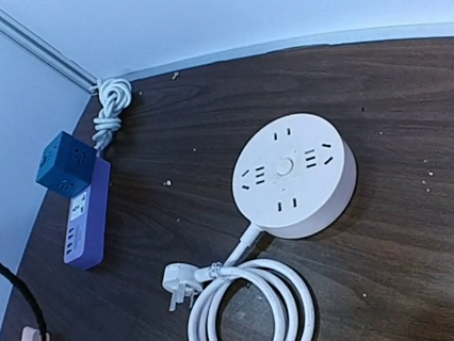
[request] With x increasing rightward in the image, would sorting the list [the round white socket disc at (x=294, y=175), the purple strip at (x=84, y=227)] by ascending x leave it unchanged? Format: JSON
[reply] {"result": "no"}
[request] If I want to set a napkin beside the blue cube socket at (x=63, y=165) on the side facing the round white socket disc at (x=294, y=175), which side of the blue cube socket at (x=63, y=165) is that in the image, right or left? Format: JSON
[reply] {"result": "right"}
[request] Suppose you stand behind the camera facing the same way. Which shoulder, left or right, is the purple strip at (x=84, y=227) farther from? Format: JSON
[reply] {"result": "right"}
